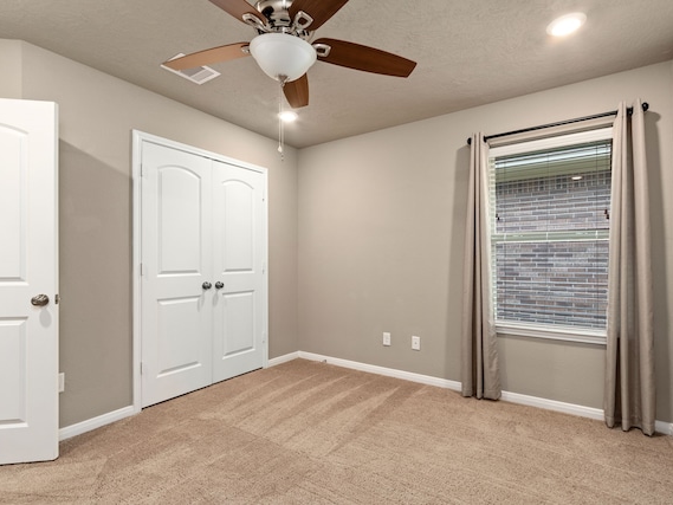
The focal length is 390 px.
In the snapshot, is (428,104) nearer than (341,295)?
Yes

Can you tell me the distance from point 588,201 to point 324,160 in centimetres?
262

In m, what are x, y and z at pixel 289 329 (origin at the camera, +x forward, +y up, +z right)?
(4.53, -0.90, -0.55)

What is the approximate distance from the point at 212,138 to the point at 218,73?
906mm

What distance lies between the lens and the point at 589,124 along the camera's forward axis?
2.84 metres

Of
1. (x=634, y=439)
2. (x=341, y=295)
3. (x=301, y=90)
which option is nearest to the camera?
(x=301, y=90)

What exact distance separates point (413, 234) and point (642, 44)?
2.12m

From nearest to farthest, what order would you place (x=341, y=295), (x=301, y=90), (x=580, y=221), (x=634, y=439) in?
(x=301, y=90) < (x=634, y=439) < (x=580, y=221) < (x=341, y=295)

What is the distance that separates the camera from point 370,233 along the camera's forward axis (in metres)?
4.09

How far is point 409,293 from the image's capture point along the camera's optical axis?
151 inches

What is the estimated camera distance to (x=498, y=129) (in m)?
3.31

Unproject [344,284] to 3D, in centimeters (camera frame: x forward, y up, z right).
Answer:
(428, -35, 9)

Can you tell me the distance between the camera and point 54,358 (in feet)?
7.54

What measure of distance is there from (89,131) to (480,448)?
3.36m

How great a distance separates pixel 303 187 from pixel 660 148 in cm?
327

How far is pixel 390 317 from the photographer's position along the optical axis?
13.0ft

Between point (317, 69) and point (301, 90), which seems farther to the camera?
point (317, 69)

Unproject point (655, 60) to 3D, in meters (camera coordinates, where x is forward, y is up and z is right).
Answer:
(2.63, 1.30, 2.16)

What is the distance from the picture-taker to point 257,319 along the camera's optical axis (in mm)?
4099

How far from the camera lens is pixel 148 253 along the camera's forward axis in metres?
3.09

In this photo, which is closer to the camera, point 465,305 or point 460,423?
point 460,423

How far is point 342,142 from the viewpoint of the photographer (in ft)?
14.1

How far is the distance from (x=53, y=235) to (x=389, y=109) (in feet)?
8.89
